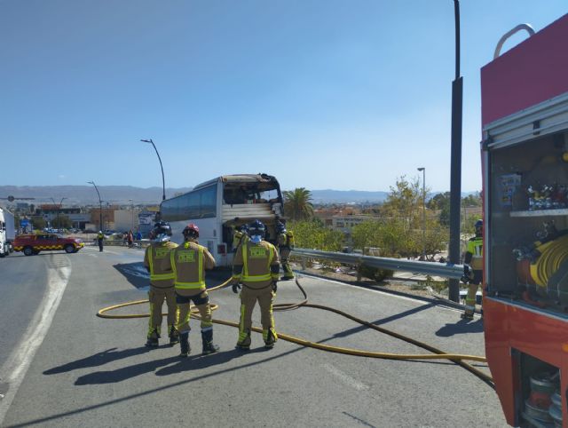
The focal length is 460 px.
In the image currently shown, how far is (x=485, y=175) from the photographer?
3297 mm

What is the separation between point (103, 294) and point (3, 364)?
591 centimetres

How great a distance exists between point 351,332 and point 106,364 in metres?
3.52

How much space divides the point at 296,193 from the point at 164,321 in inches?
1792

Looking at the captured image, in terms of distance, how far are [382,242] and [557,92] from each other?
21.6 metres

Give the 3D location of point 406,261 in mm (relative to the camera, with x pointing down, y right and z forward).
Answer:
(1128, 2900, 10938)

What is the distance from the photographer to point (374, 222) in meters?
25.4

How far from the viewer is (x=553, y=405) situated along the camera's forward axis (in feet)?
9.16

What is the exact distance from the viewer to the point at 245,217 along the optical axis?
15.0 metres

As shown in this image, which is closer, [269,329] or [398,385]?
[398,385]

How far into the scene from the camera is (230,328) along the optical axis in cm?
774

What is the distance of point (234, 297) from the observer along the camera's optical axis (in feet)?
36.1

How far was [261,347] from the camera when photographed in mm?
6473

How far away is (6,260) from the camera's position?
28172mm

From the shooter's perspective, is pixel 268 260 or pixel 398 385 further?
pixel 268 260

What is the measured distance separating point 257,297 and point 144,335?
220 cm

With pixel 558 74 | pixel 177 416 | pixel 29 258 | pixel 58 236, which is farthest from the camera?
pixel 58 236

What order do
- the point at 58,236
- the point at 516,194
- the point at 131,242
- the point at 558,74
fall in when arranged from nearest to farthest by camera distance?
the point at 558,74 < the point at 516,194 < the point at 58,236 < the point at 131,242

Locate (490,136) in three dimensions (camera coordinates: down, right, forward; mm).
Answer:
(-552, 1467, 3271)

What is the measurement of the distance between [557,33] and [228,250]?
13.0 metres

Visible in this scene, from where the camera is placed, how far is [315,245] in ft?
73.7

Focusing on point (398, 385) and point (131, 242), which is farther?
point (131, 242)

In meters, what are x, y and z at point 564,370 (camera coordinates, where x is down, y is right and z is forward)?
(0.87, 1.57, 2.57)
